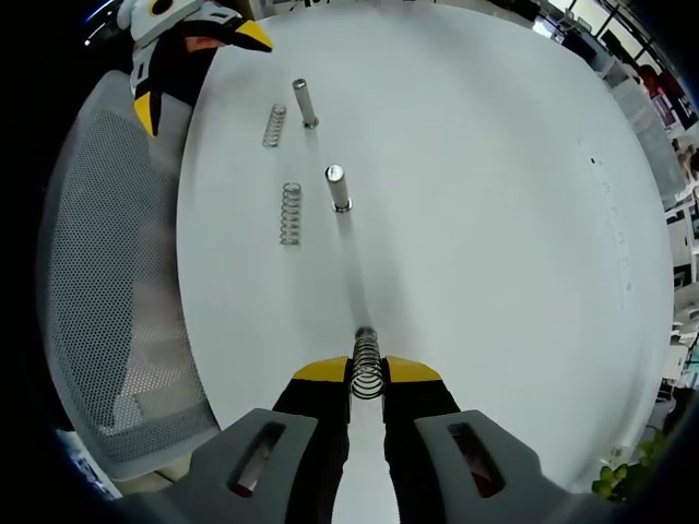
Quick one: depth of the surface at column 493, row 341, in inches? 6.7 in
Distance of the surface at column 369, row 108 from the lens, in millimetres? 205 mm
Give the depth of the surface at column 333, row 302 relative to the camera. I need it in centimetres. 17.8 cm
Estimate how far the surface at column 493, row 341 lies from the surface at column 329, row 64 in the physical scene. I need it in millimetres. 362 mm
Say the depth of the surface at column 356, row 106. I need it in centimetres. 20.6 cm
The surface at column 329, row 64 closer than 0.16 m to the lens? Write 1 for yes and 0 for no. 0
